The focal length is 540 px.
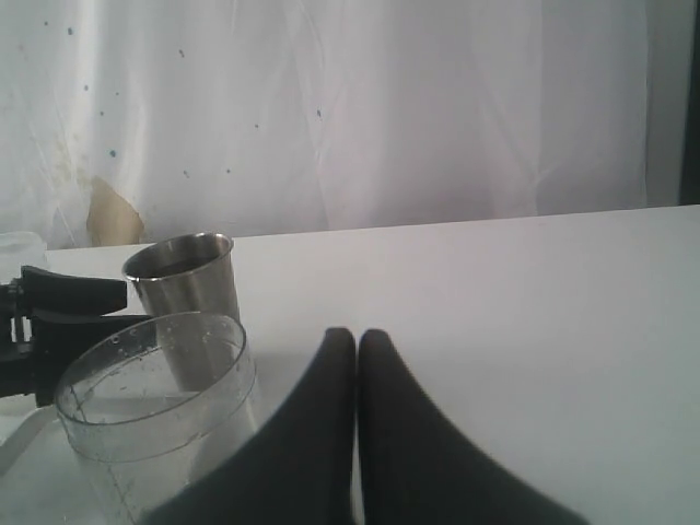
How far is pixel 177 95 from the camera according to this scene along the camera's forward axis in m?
0.876

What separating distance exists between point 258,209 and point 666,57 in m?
0.652

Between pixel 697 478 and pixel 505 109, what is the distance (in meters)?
0.592

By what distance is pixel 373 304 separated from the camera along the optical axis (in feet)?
1.885

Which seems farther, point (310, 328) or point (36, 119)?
point (36, 119)

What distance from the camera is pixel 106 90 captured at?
894mm

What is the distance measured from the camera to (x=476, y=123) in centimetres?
81.4

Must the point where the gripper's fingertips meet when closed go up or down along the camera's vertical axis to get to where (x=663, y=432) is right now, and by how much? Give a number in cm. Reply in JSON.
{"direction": "down", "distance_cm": 8.9}

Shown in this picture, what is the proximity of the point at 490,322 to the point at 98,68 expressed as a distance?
74.7 centimetres

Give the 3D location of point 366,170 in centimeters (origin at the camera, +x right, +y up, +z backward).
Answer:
(2.9, 11.2, -86.6)

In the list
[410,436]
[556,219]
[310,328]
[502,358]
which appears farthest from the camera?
[556,219]

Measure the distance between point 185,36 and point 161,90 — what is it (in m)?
0.096

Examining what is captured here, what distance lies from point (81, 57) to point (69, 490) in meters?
0.729

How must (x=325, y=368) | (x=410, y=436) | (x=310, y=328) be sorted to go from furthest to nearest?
1. (x=310, y=328)
2. (x=325, y=368)
3. (x=410, y=436)

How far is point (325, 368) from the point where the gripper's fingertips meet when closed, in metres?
0.026

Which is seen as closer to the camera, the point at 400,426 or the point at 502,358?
the point at 400,426

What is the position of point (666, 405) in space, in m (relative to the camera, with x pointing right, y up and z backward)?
(0.215, -0.112, -0.368)

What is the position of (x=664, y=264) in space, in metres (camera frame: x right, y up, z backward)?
(0.325, -0.025, -0.561)

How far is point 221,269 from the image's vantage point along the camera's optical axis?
0.463 meters

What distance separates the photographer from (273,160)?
888 mm

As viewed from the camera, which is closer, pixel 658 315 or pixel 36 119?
pixel 658 315

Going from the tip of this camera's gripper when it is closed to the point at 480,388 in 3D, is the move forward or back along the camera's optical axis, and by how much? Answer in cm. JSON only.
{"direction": "forward", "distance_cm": 29.5}

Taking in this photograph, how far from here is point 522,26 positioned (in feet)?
2.491

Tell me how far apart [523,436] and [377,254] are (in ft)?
1.231

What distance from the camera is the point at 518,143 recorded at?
0.817 meters

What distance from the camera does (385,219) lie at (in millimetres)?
894

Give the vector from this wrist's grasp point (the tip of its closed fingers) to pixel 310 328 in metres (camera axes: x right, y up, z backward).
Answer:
(-0.041, -0.057, -0.427)
